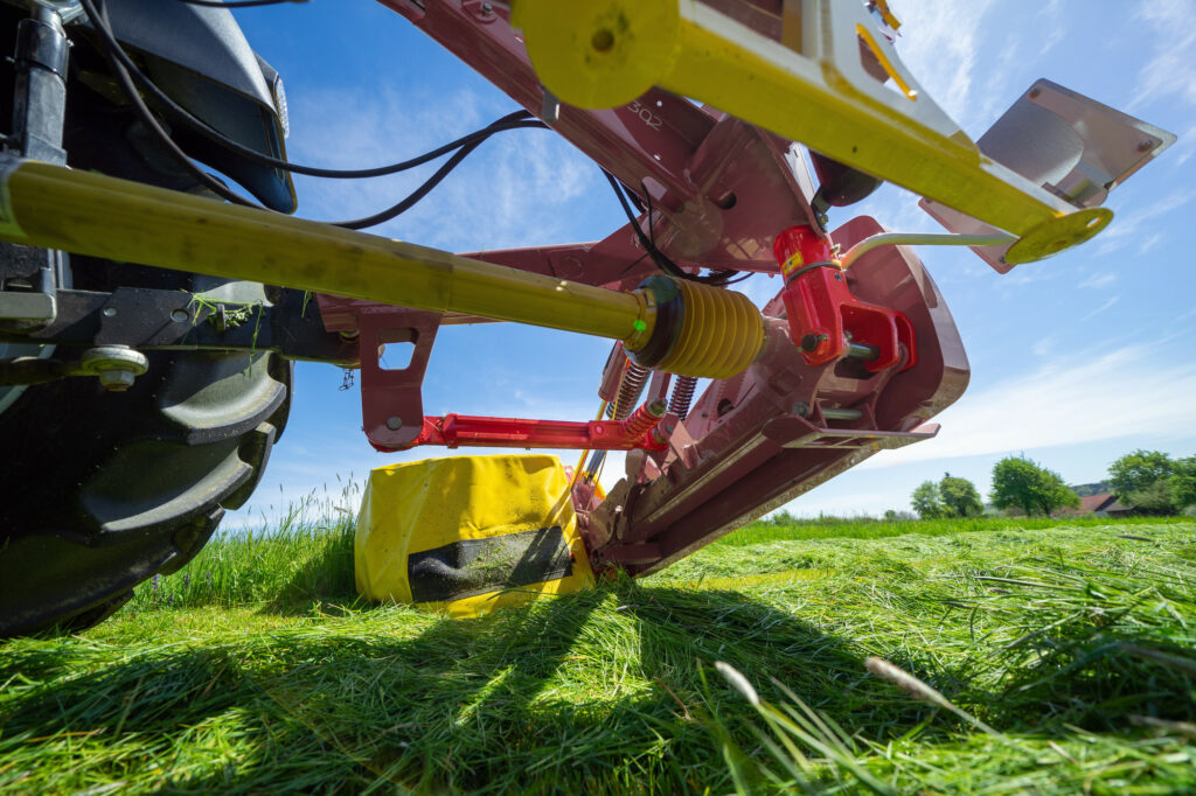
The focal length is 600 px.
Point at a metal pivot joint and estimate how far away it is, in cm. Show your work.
Pixel: (836, 308)
Edges: (774, 242), (901, 369)
Size in pixels = √((901 − 774)² + (369 − 242)²) = 180 px
Actual size ≈ 33.4 cm
Distance = focal length × actual size / size in pixels = 600 × 33.4 / 180 = 111.3 cm
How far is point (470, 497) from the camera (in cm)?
189.6
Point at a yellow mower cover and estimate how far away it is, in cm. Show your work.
Pixel: (467, 533)
Edges: (355, 538), (576, 531)
Size in pixels = √((576 − 355)² + (538 − 531)²) = 221 px
Actual size ≈ 69.9 cm
Distance = focal length × actual size / size in pixels = 600 × 69.9 / 221 = 189.8 cm
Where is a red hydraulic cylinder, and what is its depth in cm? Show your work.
Pixel: (549, 433)
Edges: (415, 440), (663, 442)
Size in pixels = √((663 − 415)² + (442 − 440)²) = 248 px
Actual size ≈ 72.2 cm
Distance = focal length × actual size / size in pixels = 600 × 72.2 / 248 = 174.7 cm
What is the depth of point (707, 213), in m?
1.227
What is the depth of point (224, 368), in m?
1.159
